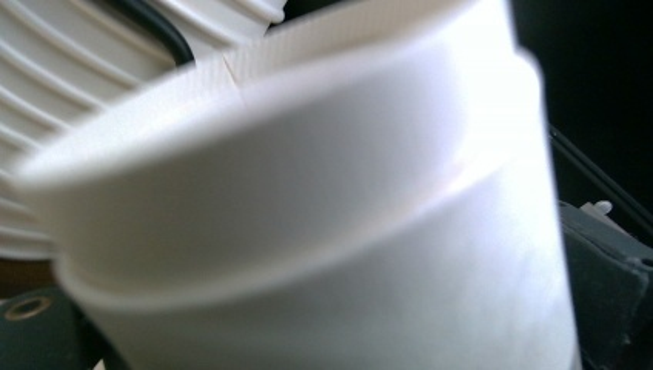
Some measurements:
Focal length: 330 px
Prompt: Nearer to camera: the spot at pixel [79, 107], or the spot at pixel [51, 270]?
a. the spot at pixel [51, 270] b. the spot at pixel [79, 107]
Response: b

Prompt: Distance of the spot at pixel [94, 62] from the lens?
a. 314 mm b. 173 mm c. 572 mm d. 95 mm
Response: d

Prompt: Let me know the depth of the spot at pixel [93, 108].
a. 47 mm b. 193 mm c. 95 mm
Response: c

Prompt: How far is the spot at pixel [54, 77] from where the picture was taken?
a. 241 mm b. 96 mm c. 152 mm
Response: b

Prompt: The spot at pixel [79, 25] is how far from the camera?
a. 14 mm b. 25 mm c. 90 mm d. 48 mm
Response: c

